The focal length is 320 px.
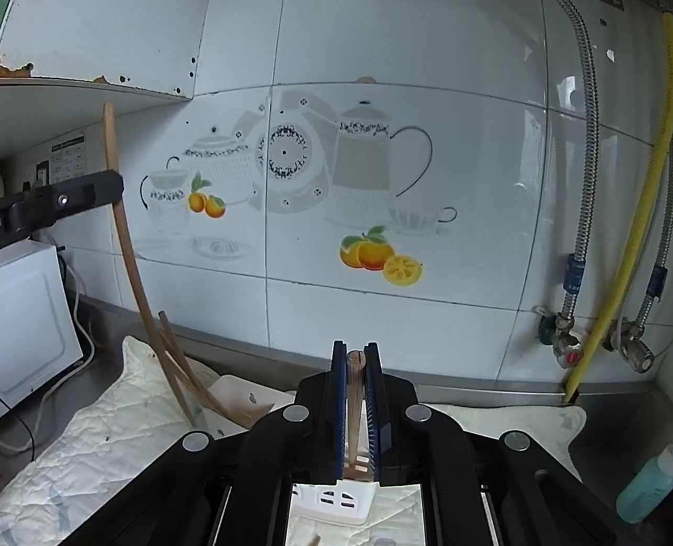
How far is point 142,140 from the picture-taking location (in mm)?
410

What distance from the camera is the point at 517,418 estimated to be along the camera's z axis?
0.364m

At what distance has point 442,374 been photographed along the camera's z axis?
413mm

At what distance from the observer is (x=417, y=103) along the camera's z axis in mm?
316

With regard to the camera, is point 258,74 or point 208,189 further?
point 208,189

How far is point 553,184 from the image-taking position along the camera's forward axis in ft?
0.993

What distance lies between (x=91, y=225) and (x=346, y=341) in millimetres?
535

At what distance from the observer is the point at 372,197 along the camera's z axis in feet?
1.189

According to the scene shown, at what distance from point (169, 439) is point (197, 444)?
1.445ft

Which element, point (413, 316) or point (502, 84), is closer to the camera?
point (502, 84)

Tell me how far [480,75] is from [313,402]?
14.52 inches

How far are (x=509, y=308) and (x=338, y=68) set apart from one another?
1.180 ft

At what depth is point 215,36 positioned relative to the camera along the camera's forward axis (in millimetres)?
336

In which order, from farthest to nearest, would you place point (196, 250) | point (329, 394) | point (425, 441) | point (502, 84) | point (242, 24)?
point (196, 250) → point (242, 24) → point (502, 84) → point (329, 394) → point (425, 441)

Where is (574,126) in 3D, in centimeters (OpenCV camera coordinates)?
(27.8, -17.4, 27.2)

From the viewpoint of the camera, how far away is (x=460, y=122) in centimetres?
31.1

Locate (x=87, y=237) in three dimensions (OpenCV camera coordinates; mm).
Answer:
(-507, -70, 507)

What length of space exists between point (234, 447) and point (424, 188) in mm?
333

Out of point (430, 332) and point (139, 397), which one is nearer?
point (430, 332)

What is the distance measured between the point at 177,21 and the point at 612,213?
61.1 cm

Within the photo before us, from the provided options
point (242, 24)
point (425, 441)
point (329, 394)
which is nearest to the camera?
point (425, 441)

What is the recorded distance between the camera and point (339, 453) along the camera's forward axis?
72mm

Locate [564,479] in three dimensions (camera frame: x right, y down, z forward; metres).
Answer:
(0.047, 0.044, 0.044)
